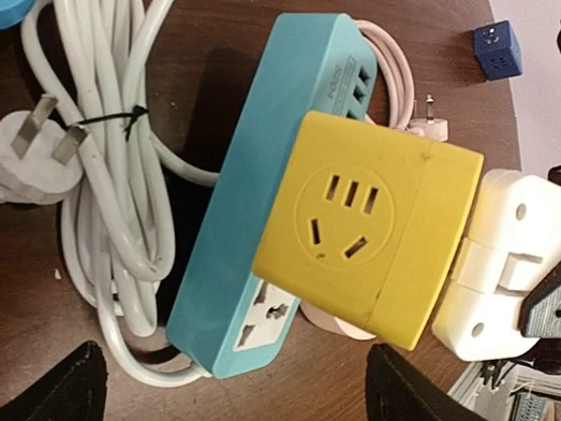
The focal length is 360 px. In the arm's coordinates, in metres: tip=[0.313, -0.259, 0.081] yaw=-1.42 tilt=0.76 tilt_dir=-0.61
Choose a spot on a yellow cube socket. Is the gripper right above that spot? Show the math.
Yellow cube socket: at (367, 222)
Where the gripper would land: (167, 322)
Error right in the picture ≈ 0.030 m
Error up in the picture ≈ 0.041 m
Picture right, in the arm's axes = (cos(yaw), sin(yaw)) = (cos(-1.42), sin(-1.42)) = (0.150, -0.989)
Picture up, in the arm's axes = (-sin(yaw), cos(yaw)) = (0.989, 0.150)
Move = error right · picture right + error up · picture up = 0.030 · (0.150, -0.989) + 0.041 · (0.989, 0.150) = (0.045, -0.024) m
Goal = tip + move = (0.313, -0.259) + (0.045, -0.024) = (0.358, -0.283) m
Length of the move = √(0.045² + (-0.024)²) = 0.051 m
Lined up (within 0.02 m)? 0.051 ≥ 0.02, so no
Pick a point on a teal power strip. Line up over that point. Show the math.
Teal power strip: at (266, 158)
Where the gripper would land: (167, 322)
Error right in the picture ≈ 0.025 m
Error up in the picture ≈ 0.063 m
Picture right, in the arm's axes = (cos(yaw), sin(yaw)) = (cos(-1.42), sin(-1.42)) = (0.150, -0.989)
Picture up, in the arm's axes = (-sin(yaw), cos(yaw)) = (0.989, 0.150)
Move = error right · picture right + error up · picture up = 0.025 · (0.150, -0.989) + 0.063 · (0.989, 0.150) = (0.066, -0.015) m
Goal = tip + move = (0.313, -0.259) + (0.066, -0.015) = (0.379, -0.274) m
Length of the move = √(0.066² + (-0.015)²) = 0.068 m
Lined up before moving (within 0.02 m)? 0.068 ≥ 0.02, so no
